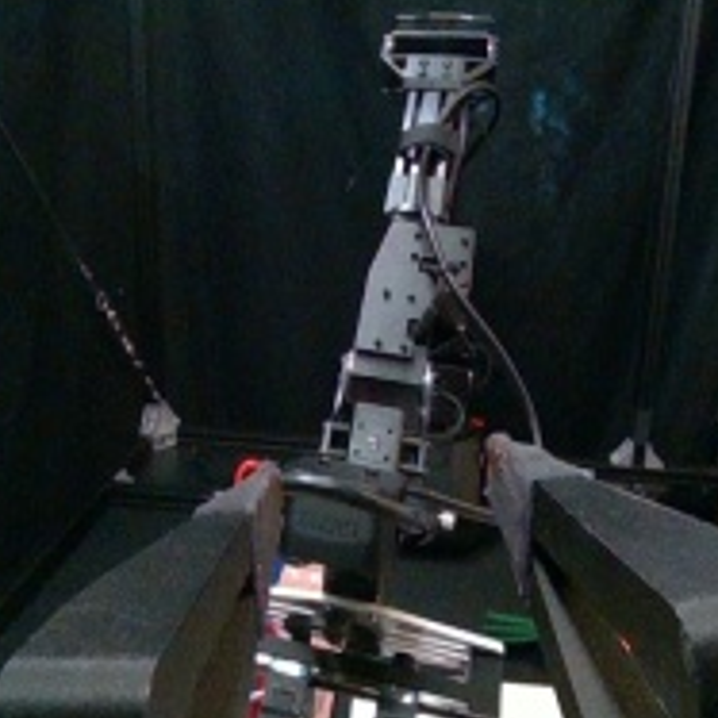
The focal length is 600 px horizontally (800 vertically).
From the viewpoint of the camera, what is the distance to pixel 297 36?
0.79m

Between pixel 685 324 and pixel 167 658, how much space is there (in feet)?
2.90

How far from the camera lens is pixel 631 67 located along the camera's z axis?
76.9cm

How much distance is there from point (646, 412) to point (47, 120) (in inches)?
30.70

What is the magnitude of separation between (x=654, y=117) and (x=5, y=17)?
0.74m

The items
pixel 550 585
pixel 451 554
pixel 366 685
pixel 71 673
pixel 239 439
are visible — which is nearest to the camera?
pixel 71 673

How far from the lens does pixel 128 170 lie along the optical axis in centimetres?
78.4

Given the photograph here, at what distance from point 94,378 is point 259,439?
0.24 meters

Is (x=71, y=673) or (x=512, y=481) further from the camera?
(x=512, y=481)

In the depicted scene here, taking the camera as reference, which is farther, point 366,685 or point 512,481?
point 366,685

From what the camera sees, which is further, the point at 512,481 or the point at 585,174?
the point at 585,174

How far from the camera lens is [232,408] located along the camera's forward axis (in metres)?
0.89

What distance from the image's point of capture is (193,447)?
0.86 metres

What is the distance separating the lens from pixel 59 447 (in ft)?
2.15

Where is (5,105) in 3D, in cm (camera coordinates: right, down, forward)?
(-32.7, -17.6, 56.1)

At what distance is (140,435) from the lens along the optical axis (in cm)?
83.5

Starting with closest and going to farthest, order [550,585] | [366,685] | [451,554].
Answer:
1. [550,585]
2. [366,685]
3. [451,554]

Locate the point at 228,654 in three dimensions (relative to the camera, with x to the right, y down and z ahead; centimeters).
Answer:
(-2.5, 4.2, 11.3)

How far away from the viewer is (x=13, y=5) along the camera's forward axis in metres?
0.57

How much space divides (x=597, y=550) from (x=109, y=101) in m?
0.77

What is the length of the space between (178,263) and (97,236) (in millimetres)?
138

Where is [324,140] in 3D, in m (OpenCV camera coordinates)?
(-0.046, -0.220, 0.810)

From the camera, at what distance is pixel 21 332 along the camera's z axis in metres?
0.59
